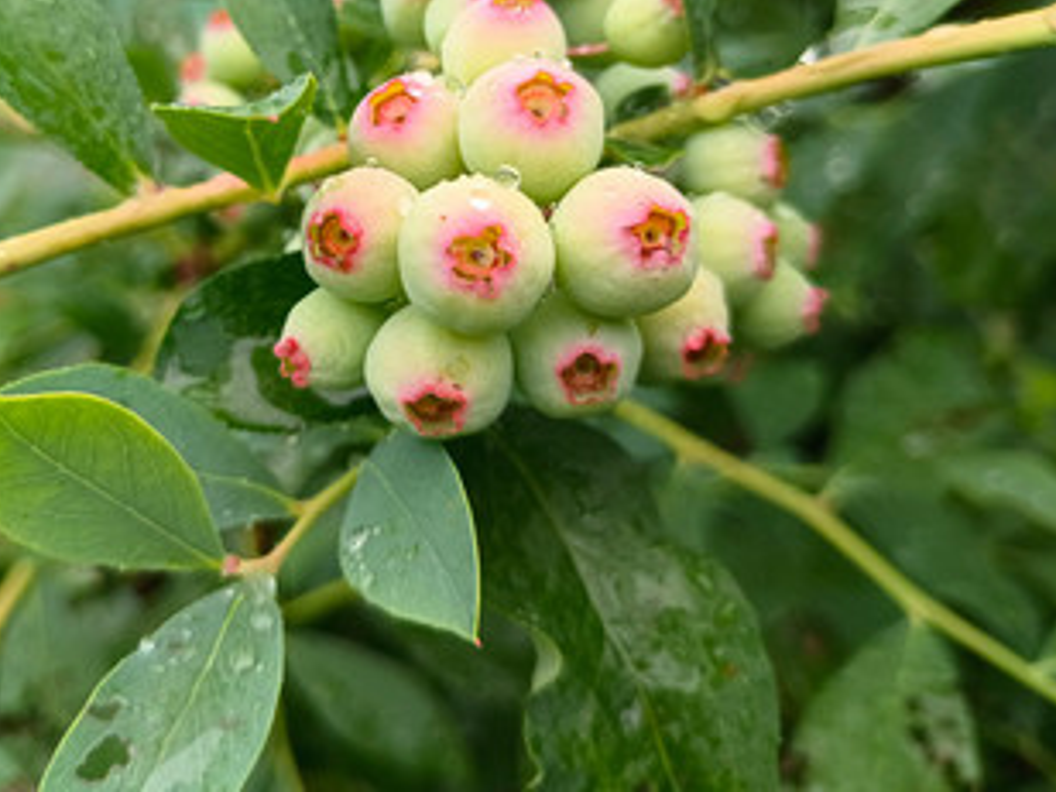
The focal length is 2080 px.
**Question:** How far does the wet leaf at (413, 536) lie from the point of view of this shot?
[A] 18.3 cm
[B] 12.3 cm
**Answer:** A

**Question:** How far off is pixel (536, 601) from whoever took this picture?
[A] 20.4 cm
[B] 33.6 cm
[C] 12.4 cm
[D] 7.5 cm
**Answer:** A

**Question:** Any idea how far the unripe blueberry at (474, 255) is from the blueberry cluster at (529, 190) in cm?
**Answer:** 1.4 cm

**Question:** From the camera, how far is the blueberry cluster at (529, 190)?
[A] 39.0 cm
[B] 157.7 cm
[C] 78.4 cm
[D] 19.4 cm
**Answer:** D

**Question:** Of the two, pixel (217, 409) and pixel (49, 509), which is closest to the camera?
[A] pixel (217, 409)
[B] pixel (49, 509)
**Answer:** B

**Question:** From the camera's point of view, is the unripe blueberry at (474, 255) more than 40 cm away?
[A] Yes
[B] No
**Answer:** B

